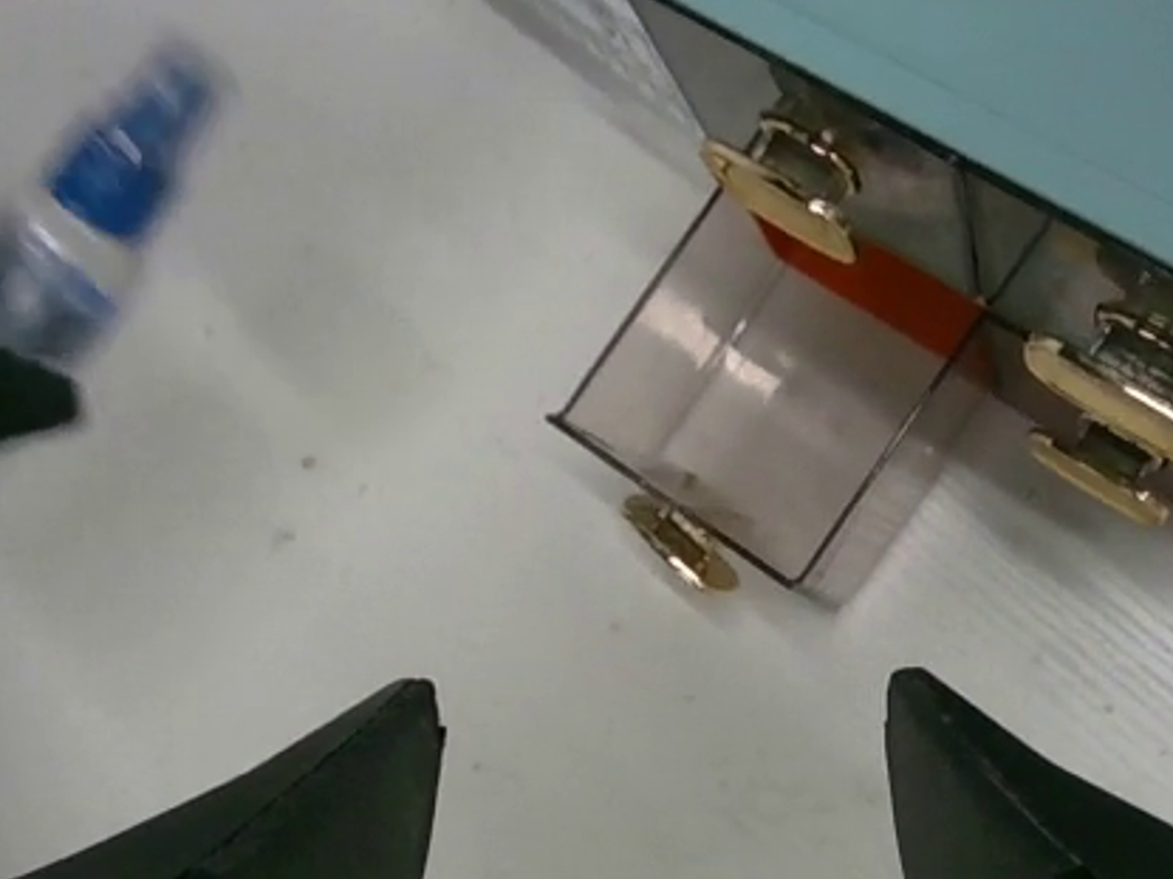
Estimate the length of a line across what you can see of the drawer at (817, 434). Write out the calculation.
Real size: about 11.2 cm
Edges: (637, 303), (916, 505)
Size in the image = sqrt((916 - 637)^2 + (505 - 303)^2) = 344 px
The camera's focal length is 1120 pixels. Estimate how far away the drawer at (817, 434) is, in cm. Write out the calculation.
Distance from the camera = focal length * real size / size in the image = 1120 * 11.2 / 344 = 36.5 cm
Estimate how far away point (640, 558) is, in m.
0.35
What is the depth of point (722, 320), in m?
0.35
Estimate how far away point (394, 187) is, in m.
0.39
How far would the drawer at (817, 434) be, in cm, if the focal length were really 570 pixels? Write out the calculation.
Distance from the camera = focal length * real size / size in the image = 570 * 11.2 / 344 = 18.6 cm
